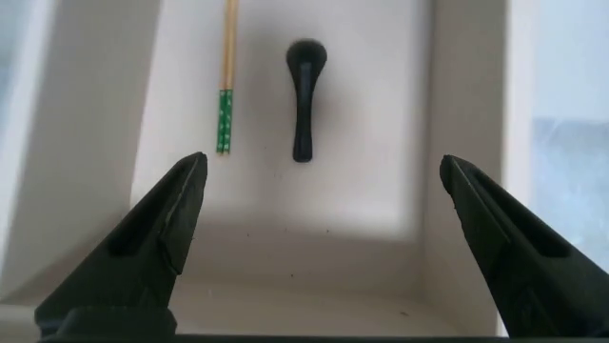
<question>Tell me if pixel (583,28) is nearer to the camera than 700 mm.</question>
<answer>yes</answer>
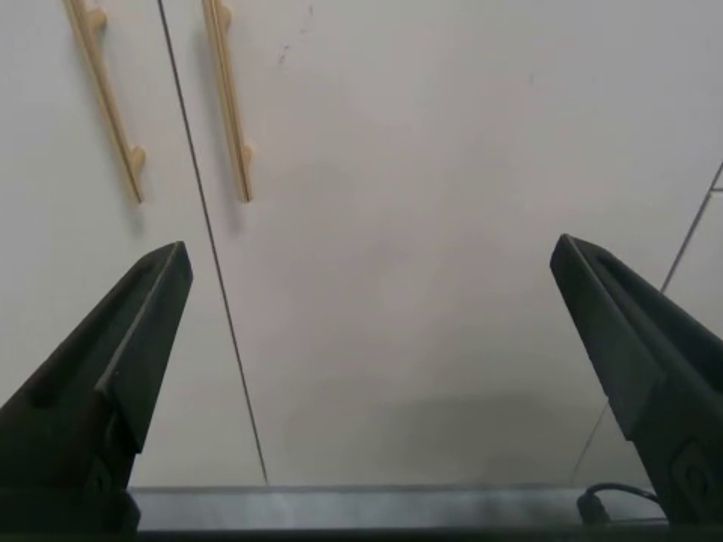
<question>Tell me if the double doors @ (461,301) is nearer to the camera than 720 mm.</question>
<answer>yes</answer>
